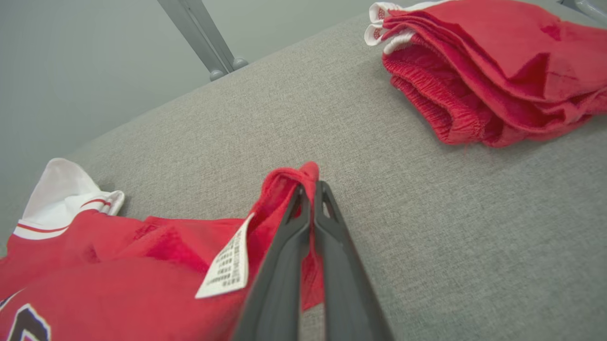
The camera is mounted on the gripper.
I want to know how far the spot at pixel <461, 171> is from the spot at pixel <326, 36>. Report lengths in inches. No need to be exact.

10 in

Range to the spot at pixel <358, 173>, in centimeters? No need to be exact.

18 cm

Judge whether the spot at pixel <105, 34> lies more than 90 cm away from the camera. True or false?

false

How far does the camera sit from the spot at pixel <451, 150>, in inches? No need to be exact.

7 in

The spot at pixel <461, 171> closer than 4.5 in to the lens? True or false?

false

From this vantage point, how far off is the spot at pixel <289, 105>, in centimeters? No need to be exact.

24 cm

